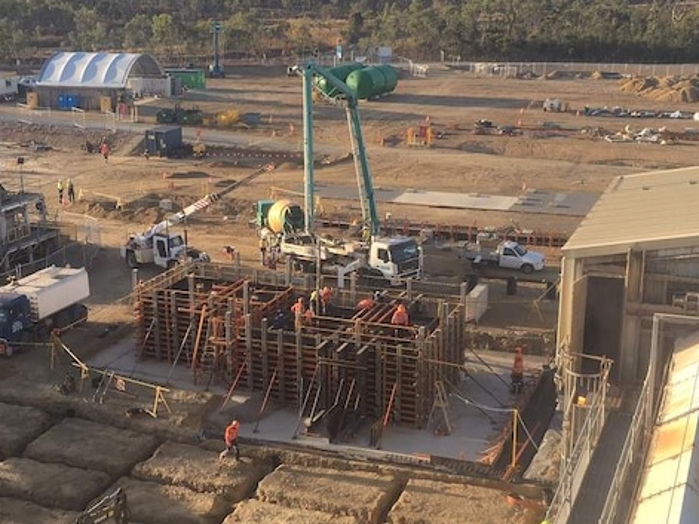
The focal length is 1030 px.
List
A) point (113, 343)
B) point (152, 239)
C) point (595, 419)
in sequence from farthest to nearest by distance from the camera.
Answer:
point (152, 239)
point (113, 343)
point (595, 419)

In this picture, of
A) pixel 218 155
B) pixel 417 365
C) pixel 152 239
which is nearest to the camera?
pixel 417 365

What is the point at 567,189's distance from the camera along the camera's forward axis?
5057 cm

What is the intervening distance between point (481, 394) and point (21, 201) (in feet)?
64.6

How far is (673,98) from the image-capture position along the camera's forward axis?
266ft

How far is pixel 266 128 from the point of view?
70.2 metres

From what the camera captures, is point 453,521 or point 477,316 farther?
point 477,316

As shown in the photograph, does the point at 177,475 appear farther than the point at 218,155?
No

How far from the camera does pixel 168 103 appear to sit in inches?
3109

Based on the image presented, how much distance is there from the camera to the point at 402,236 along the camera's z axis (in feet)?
115

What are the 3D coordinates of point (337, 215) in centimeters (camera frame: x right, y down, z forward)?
(-53, -199, 4446)

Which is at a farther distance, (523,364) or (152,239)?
(152,239)

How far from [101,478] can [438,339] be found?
8686 millimetres

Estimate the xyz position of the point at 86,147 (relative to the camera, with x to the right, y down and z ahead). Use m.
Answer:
(-16.04, -6.97, 62.24)

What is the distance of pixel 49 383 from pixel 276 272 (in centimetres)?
778

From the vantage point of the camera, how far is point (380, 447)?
77.2 ft

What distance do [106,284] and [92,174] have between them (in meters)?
20.5

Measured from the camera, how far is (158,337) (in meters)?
28.3

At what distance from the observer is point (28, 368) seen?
28.1 metres

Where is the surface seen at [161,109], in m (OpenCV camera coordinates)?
(-13.89, -11.25, 75.39)

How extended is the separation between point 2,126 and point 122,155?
13360 mm

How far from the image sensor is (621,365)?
1883 centimetres

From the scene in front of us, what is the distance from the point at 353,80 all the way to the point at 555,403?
14243 millimetres
